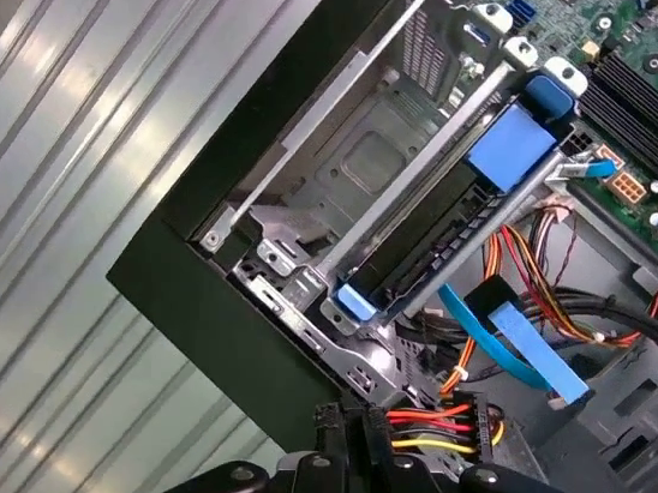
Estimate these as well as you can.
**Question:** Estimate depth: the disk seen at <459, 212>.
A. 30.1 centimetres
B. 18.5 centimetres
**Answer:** B

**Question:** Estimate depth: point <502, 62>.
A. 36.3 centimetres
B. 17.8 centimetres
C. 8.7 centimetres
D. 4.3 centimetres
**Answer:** B

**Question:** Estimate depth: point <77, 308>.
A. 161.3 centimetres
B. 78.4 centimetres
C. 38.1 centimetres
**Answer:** C

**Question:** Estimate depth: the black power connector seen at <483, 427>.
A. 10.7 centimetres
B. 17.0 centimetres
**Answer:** B

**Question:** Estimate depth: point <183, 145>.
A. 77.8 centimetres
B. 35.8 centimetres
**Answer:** B

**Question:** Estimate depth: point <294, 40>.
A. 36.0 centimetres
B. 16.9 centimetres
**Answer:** B

